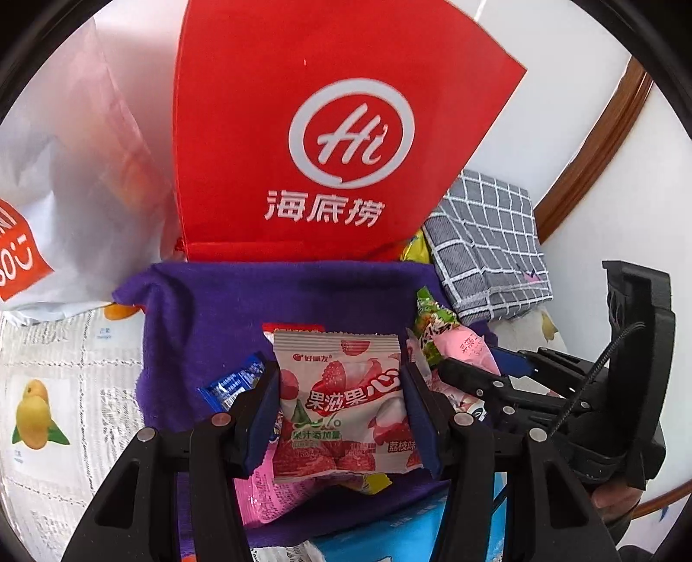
please estimate depth for the purple cloth located at (208, 303)
In cm, please. A rough figure will do.
Answer: 21
please estimate depth for the lychee gummy packet located at (342, 407)
In cm, please. A rough figure will do.
Answer: 10
please estimate depth for pixel (272, 133)
In cm, please. A rough figure will do.
Answer: 13
please estimate depth for the blue wrapper located at (234, 383)
In cm, please. A rough figure will do.
Answer: 17
please estimate depth for the red paper bag located at (329, 130)
In cm, please. A rough figure will do.
Answer: 14
please estimate depth for pixel (497, 197)
In cm, please. A rough figure will do.
Answer: 38
what is the distance from camera to pixel (378, 272) minus the distance to pixel (172, 412)
In cm, please. A rough figure will do.
Answer: 12
Which is the more faraway one, pixel (527, 158) or pixel (170, 394)?
Answer: pixel (527, 158)
